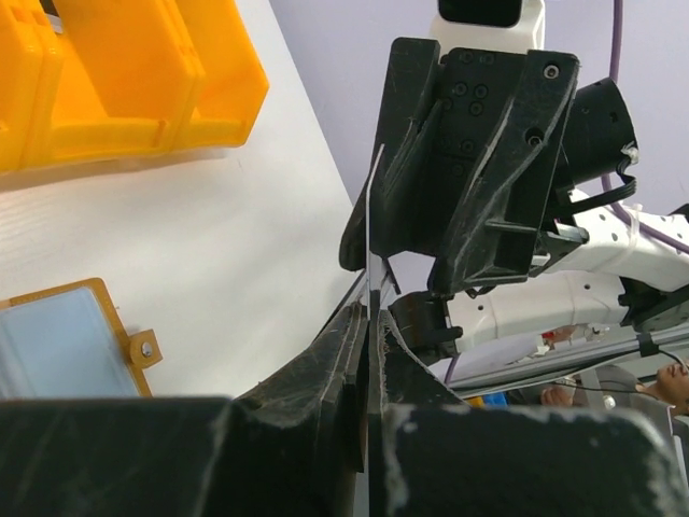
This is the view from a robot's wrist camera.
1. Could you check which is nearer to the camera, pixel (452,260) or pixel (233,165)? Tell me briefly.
Pixel (452,260) is closest.
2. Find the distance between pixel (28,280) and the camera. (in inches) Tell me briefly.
I'd estimate 10.7 inches.
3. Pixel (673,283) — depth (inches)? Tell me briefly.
Somewhere near 16.7 inches.
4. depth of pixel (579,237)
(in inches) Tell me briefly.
I'd estimate 13.4 inches.
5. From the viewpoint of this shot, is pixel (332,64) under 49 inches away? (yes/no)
yes
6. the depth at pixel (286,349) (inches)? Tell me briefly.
Its depth is about 19.1 inches.
